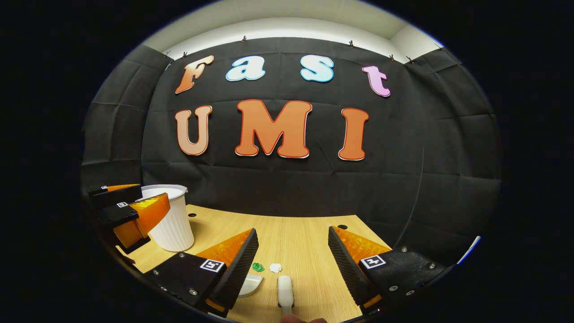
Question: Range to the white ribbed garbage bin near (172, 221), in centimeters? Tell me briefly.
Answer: It's 30 centimetres away.

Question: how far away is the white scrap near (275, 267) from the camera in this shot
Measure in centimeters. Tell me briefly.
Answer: It's about 33 centimetres away.

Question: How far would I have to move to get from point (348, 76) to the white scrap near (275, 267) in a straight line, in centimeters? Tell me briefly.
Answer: Just about 106 centimetres.

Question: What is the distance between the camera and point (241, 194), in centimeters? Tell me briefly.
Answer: Point (241, 194) sits about 72 centimetres away.

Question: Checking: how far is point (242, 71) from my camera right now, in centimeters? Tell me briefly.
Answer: Depth: 62 centimetres.

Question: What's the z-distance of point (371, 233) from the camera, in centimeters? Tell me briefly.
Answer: Depth: 51 centimetres.

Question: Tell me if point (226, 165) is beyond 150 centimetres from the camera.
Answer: No

